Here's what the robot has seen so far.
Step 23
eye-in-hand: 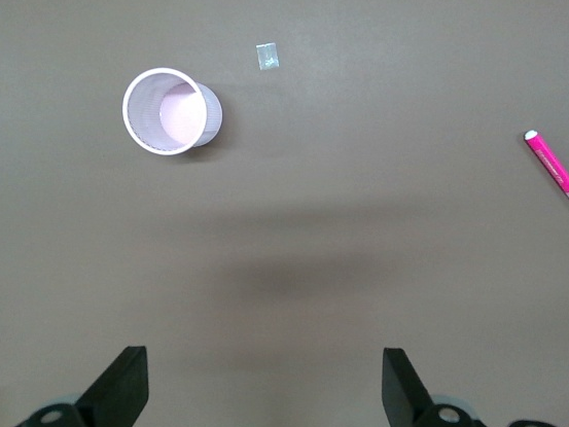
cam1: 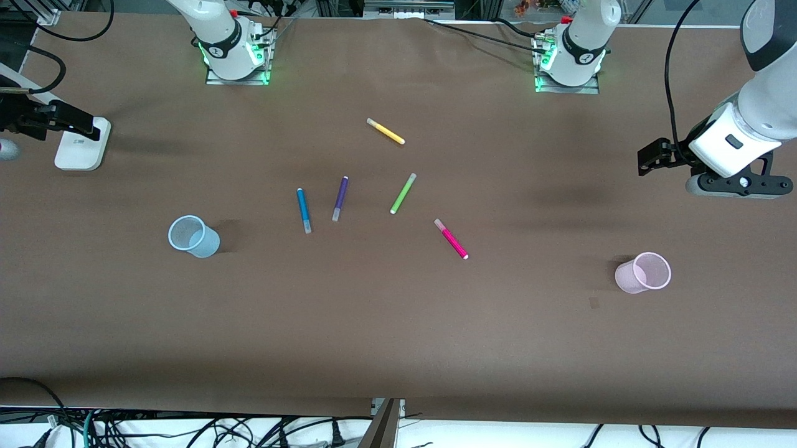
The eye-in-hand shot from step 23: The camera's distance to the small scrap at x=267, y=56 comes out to 49.7 centimeters.
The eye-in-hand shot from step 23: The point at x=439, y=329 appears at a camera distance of 56.5 centimeters.
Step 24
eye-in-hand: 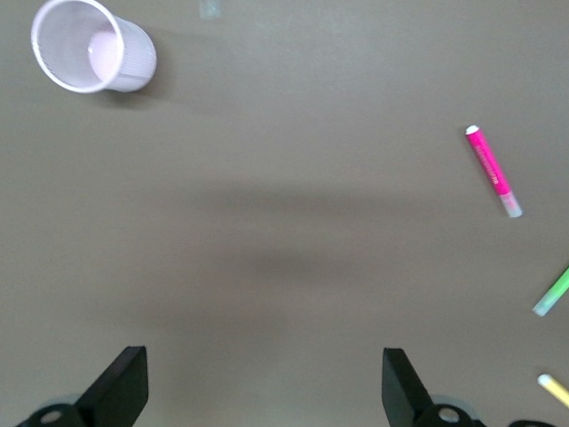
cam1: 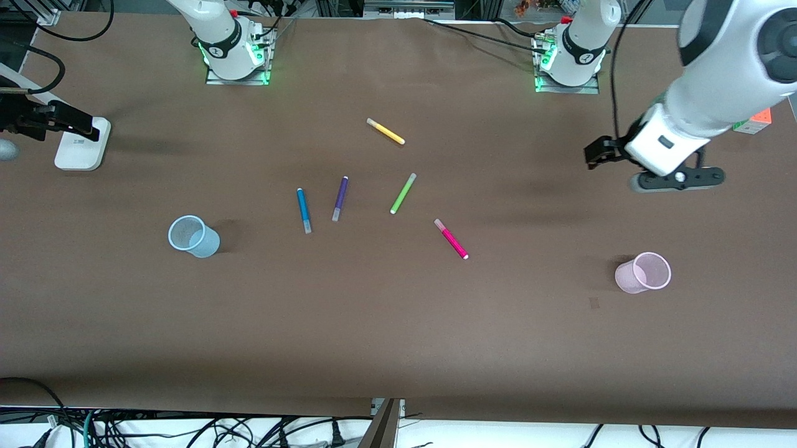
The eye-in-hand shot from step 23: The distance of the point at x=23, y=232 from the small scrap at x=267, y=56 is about 41.7 centimeters.
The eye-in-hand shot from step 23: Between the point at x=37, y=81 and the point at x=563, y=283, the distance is 75.6 centimeters.
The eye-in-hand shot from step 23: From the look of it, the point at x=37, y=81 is 51.8 centimeters from the camera.
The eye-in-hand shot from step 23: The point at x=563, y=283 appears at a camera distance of 54.1 centimeters.
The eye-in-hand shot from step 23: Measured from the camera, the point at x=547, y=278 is 54.0 centimeters away.
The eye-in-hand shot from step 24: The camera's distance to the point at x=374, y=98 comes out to 48.1 centimeters.
